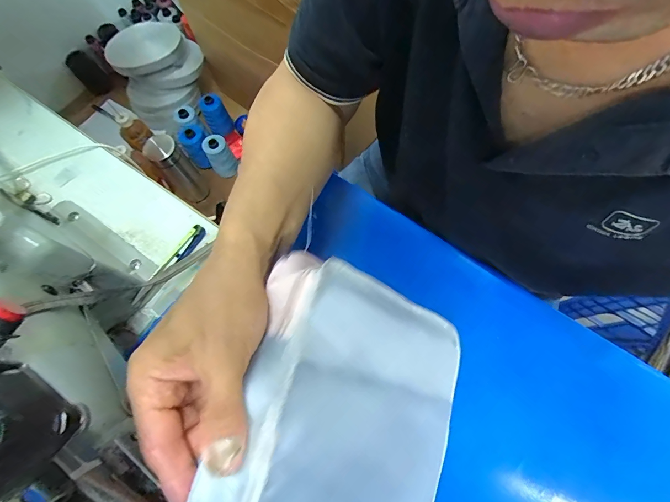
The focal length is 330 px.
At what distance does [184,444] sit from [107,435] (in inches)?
2.20

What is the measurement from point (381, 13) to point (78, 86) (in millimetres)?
1234

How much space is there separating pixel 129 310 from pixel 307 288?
0.941 feet

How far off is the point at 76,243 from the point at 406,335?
1.291ft

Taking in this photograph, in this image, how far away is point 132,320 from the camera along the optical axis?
388 mm

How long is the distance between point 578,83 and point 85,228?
51.8 cm

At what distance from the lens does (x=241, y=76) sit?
1038mm

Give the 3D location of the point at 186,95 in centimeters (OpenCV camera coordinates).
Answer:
(-41.5, -43.5, 92.0)

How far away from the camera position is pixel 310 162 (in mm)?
310

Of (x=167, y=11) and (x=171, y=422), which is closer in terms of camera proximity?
(x=171, y=422)

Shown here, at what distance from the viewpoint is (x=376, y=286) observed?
0.249m

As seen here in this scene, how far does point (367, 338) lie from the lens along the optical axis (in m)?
0.246

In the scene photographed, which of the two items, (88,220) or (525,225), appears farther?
(88,220)

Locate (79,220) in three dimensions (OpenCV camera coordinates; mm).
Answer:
(-334, -39, 430)

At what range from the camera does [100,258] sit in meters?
0.392

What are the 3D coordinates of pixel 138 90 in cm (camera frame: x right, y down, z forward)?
(-52.5, -42.8, 87.7)

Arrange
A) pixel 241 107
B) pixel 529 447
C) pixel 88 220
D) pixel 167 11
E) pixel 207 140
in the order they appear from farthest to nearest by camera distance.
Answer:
1. pixel 241 107
2. pixel 167 11
3. pixel 207 140
4. pixel 88 220
5. pixel 529 447

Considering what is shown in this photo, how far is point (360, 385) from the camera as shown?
0.778 ft

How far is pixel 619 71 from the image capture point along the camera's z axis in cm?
16.7

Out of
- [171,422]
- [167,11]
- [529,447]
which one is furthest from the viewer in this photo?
[167,11]

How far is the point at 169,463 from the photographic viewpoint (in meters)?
0.176

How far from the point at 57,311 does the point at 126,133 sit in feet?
2.375

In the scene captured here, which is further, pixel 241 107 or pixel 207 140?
pixel 241 107
